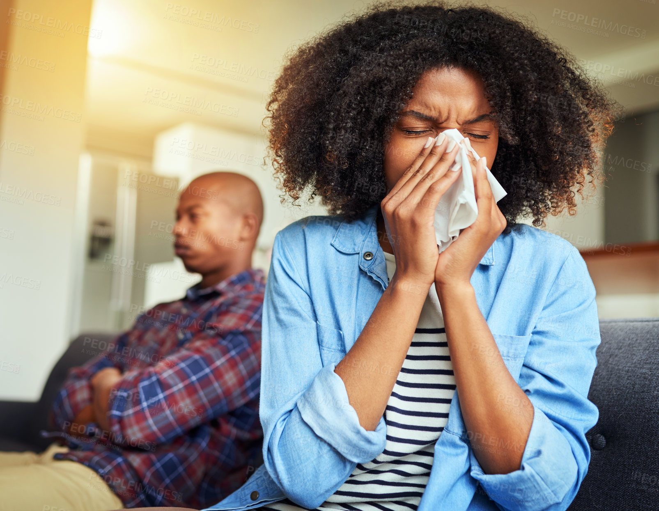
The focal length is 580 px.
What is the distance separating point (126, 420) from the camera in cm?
144

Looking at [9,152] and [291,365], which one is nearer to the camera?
[291,365]

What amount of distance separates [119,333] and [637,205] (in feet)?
12.7

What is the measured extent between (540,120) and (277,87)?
1.78 ft

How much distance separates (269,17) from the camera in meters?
3.78

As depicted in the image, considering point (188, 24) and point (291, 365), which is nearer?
point (291, 365)

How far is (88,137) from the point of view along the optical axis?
17.4 ft

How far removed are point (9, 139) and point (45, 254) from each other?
2.26ft

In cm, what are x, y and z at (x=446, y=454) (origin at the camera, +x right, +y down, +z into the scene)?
(17, 30, 86)

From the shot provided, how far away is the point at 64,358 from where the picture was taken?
248 centimetres

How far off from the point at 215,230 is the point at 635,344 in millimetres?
1298

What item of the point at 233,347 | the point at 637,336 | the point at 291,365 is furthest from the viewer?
the point at 233,347

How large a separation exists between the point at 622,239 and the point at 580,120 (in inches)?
150

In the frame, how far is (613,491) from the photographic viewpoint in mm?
1001

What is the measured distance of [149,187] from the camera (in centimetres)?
497

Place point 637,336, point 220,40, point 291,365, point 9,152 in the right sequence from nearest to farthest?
point 291,365, point 637,336, point 9,152, point 220,40

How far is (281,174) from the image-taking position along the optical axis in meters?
1.25

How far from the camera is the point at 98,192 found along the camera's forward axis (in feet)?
15.5

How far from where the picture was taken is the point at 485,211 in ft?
2.93

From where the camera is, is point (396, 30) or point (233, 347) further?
point (233, 347)

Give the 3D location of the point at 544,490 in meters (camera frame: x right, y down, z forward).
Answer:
(0.30, 0.33, 0.81)

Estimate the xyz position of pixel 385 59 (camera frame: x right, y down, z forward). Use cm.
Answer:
(10, -34, 101)

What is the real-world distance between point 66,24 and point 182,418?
2.96 meters
